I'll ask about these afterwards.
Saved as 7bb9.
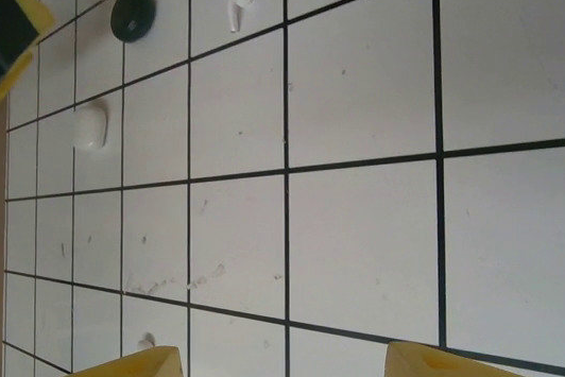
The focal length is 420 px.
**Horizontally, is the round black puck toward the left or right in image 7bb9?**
left

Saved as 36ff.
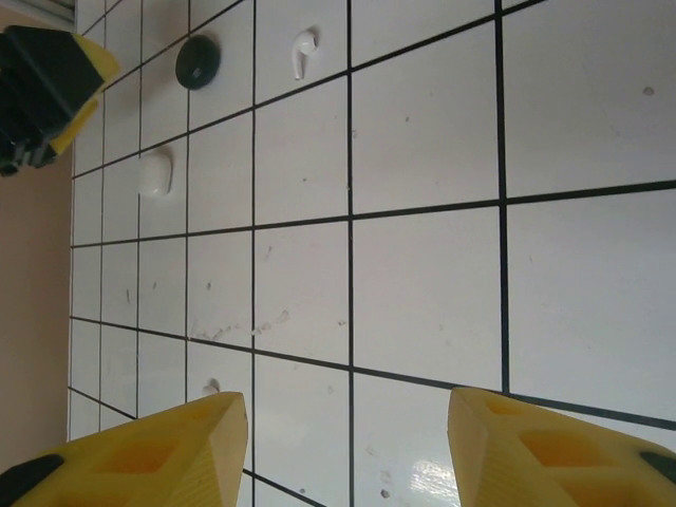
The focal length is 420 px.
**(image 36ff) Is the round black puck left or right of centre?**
left

